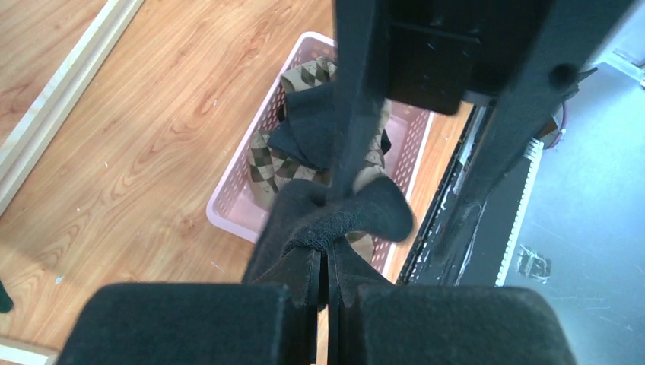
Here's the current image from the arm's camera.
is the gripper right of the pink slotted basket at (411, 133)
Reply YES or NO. NO.
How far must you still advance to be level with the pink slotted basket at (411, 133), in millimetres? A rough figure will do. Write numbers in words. Two hundred ninety-four millimetres.
